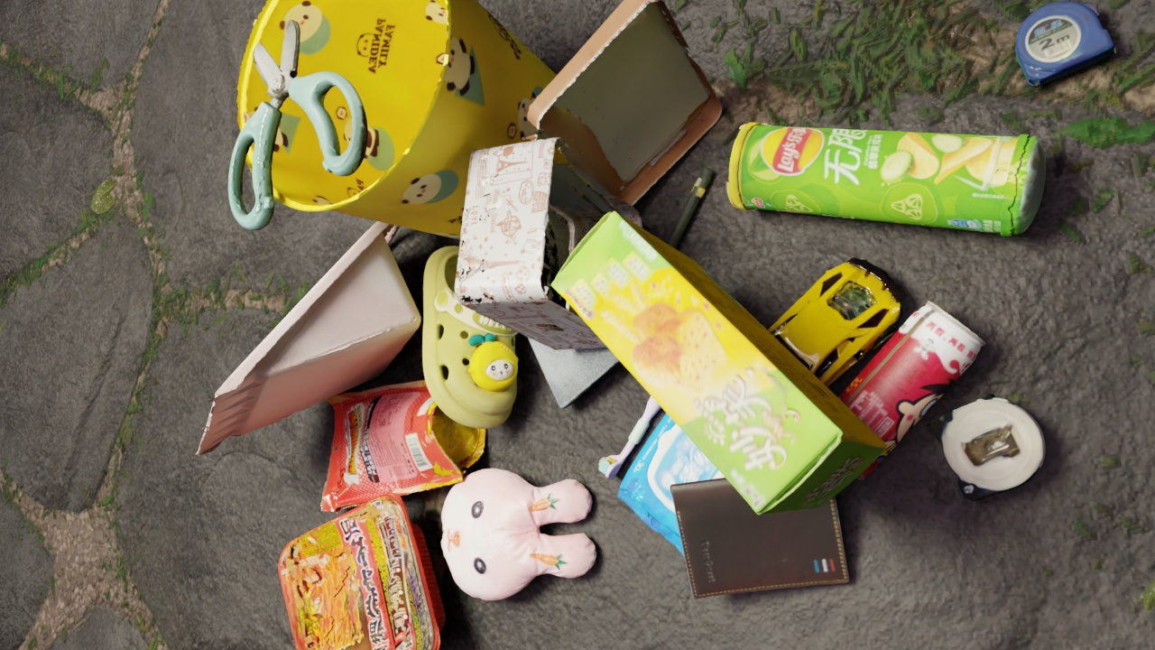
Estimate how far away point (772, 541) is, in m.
0.628
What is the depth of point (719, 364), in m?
0.529
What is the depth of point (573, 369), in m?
0.766
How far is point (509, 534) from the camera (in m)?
0.747
